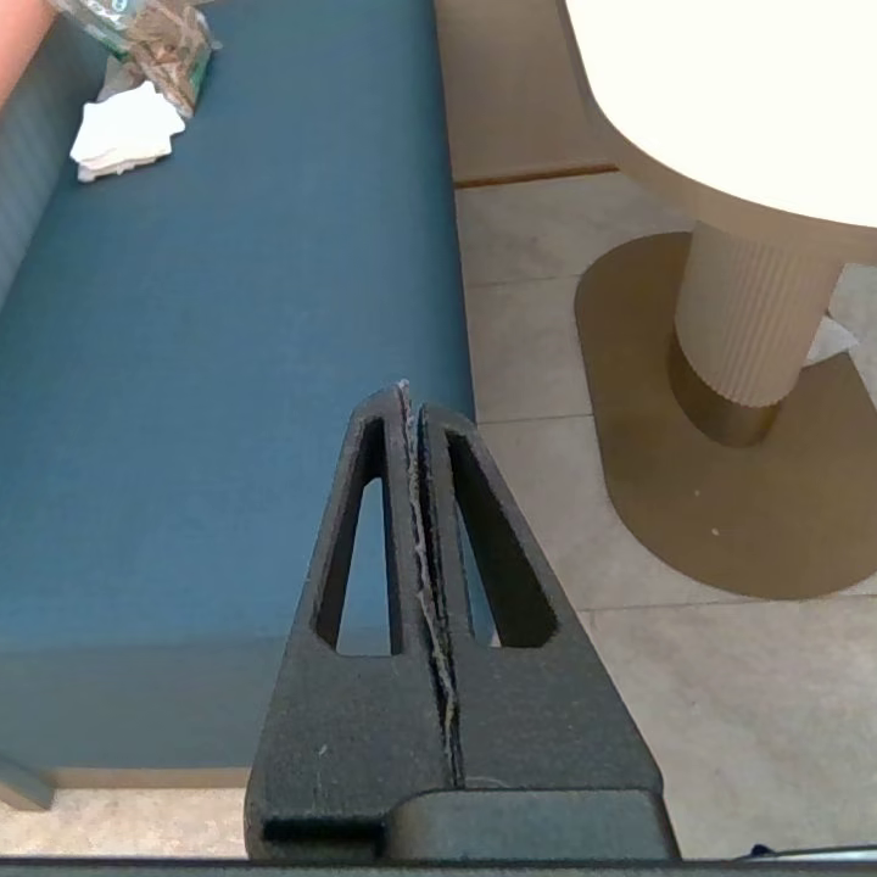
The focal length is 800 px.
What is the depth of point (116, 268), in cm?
94.4
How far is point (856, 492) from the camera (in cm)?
104.1
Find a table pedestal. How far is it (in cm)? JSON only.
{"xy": [750, 464], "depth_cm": 109.6}
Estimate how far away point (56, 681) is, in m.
0.717
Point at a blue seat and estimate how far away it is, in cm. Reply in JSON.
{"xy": [236, 290], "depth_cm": 87.3}
